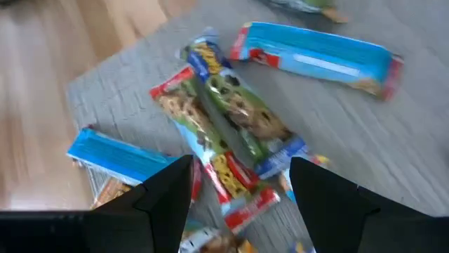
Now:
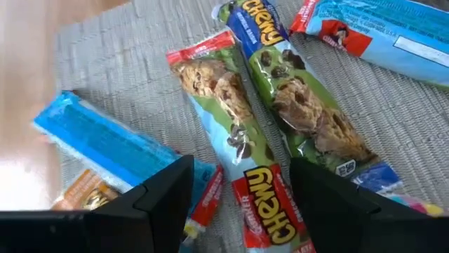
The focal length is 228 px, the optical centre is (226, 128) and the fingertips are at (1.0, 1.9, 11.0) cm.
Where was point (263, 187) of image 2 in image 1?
[222, 166]
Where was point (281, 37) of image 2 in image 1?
[223, 66]
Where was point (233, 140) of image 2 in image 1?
[200, 141]
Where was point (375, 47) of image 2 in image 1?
[284, 62]
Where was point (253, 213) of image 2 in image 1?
[219, 183]
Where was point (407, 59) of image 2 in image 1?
[304, 67]
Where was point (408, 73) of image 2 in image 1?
[311, 75]
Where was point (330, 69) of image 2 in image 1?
[261, 80]
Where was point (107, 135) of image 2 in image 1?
[120, 153]
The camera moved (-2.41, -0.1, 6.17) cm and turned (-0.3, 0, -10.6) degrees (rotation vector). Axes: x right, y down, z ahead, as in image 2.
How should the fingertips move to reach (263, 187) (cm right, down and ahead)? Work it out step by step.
Same point in image 1: (222, 166)
Lens distortion: small
With the camera's turn undone = (222, 166) rotated by (0.3, 0, 10.6) degrees = (215, 163)
Disparity in x = 215 - 263 = -48 px
Pixels from centre = 215 - 226 = -11 px
Depth = (focal length * move right - pixels from centre * move ahead) / disparity = (228 * (-2.41) - (-11) * 6.17) / (-48) = (-549.48 - (-67.87)) / (-48) = -481.61 / (-48) = 10.0 cm
Right of the camera = (x - centre x) * depth / focal length = (263 - 226) * 10.0 / 228 = 1.6 cm
Down from the camera = (y - centre y) * depth / focal length = (187 - 128) * 10.0 / 228 = 2.6 cm
From the fingertips = (right, down, depth) - fingertips = (1.6, 2.6, 10.0) - (1.0, 1.9, 11.0) = (0.6, 0.7, -1.0) cm
Would closing now pinch that exact spot? yes
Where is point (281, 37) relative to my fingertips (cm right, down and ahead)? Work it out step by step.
Same point in image 1: (223, 66)
Lens distortion: small
With the camera's turn undone = (223, 66) rotated by (0.3, 0, 10.6) degrees = (235, 65)
Disparity in x = 235 - 281 = -46 px
Pixels from centre = 235 - 226 = 9 px
Depth = (focal length * move right - pixels from centre * move ahead) / disparity = (228 * (-2.41) - 9 * 6.17) / (-46) = (-549.48 - 55.53) / (-46) = -605.01 / (-46) = 13.2 cm
Right of the camera = (x - centre x) * depth / focal length = (281 - 226) * 13.2 / 228 = 3.2 cm
Down from the camera = (y - centre y) * depth / focal length = (37 - 128) * 13.2 / 228 = -5.3 cm
From the fingertips = (right, down, depth) - fingertips = (3.2, -5.3, 13.2) - (1.0, 1.9, 11.0) = (2.2, -7.2, 2.2) cm
Would closing now pinch that exact spot? no
